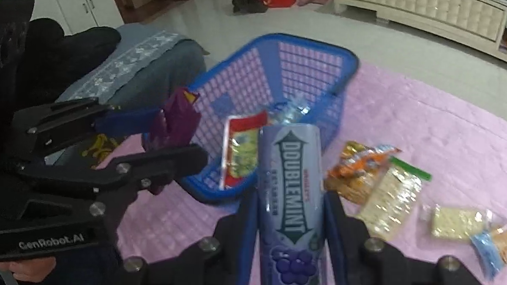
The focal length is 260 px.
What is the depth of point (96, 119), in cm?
13.0
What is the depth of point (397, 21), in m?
1.476
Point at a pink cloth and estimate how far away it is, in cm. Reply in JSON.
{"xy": [500, 180], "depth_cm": 28.7}
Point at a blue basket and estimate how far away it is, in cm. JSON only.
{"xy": [310, 54], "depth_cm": 36.0}
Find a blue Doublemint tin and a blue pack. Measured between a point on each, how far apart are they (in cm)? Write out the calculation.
Blue Doublemint tin: at (291, 201), depth ≈ 10.3 cm
Blue pack: at (492, 248), depth ≈ 20.7 cm
Gap in the image plane ≈ 25.6 cm
Depth gap = 20.7 − 10.3 = 10.4 cm
Distance = √(gap in the image plane² + depth gap²) = √(25.6² + 10.4²) = 27.6 cm
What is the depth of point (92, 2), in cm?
154.7
